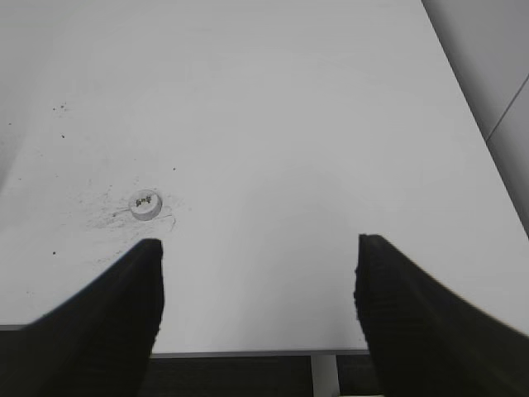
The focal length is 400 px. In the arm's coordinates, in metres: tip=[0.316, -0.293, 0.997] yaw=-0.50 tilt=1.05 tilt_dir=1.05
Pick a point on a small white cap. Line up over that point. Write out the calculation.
Small white cap: at (146, 204)
Going straight down, the gripper lands at: (246, 395)
Offset right in the picture ≈ -0.100 m
Offset up in the picture ≈ 0.169 m
Picture right, in the arm's axes = (cos(yaw), sin(yaw)) = (cos(-0.50), sin(-0.50)) = (0.878, -0.479)
Picture up, in the arm's axes = (-sin(yaw), cos(yaw)) = (0.479, 0.878)
Move = offset right * picture right + offset up * picture up = -0.100 * (0.878, -0.479) + 0.169 * (0.479, 0.878) = (-0.007, 0.196) m
New position = tip + move = (0.316, -0.293) + (-0.007, 0.196) = (0.309, -0.097) m
Distance to move = sqrt((-0.007)^2 + 0.196^2) = 0.196 m
Lined up already (within 0.02 m)? 0.196 >= 0.02, so no
